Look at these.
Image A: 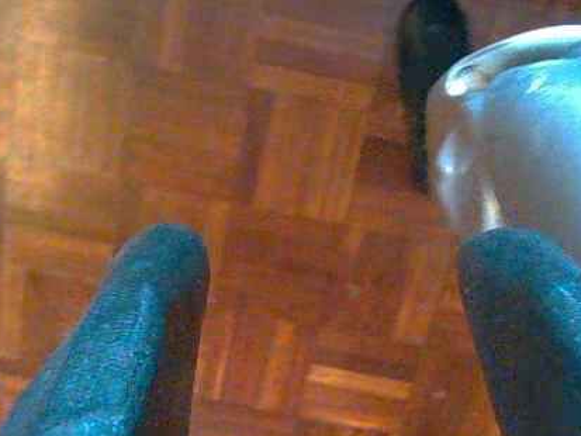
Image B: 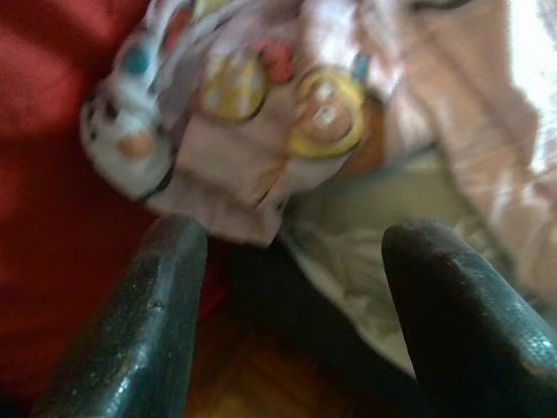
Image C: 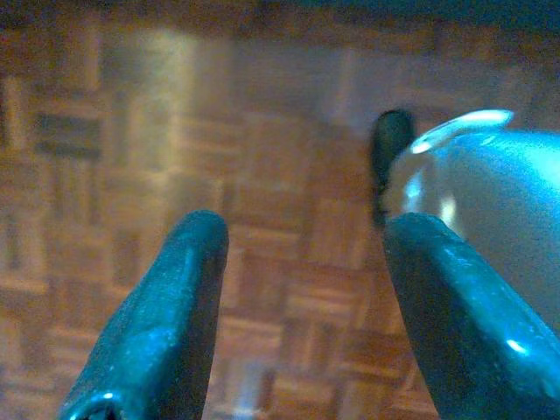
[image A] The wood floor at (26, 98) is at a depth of 63.0 cm.
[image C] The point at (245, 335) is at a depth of 70.9 cm.
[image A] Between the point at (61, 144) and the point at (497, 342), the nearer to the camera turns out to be the point at (497, 342).
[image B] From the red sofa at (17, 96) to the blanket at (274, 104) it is 19.5 cm.
